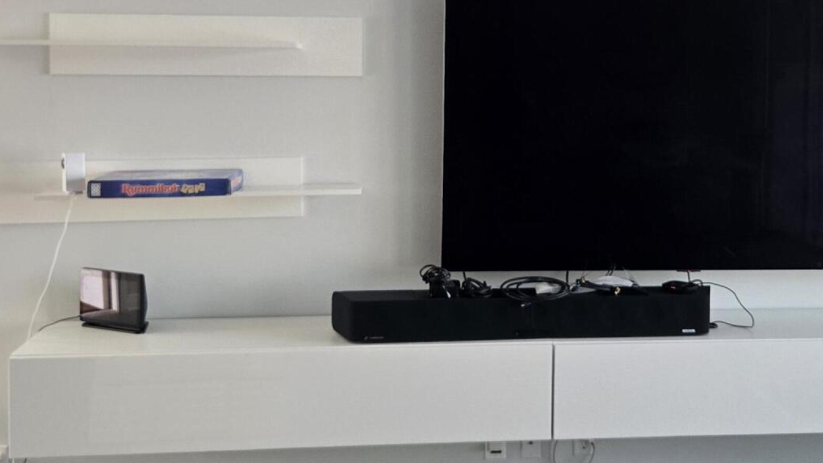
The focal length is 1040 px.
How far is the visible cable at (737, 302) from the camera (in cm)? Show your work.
Endpoints: (716, 280), (716, 328)
True size ≈ 15.7 cm
Size in the image = 328 - 280 = 48 px
Distance from the camera = focal length · true size / size in the image = 1040 · 15.7 / 48 = 340.2 cm
